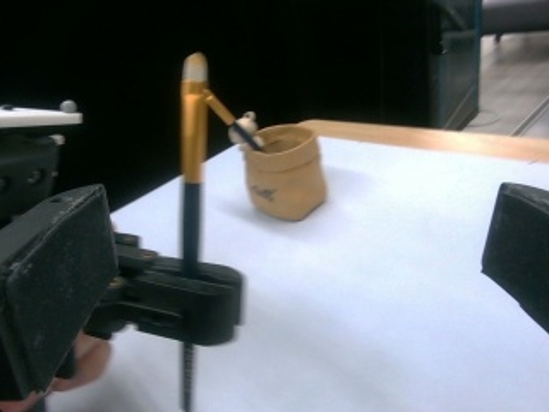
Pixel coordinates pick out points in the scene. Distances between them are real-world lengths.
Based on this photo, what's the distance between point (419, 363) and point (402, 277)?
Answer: Around 73 mm
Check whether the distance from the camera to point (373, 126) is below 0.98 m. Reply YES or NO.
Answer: YES
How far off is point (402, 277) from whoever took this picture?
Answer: Around 278 mm
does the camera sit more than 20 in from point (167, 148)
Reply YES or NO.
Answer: YES
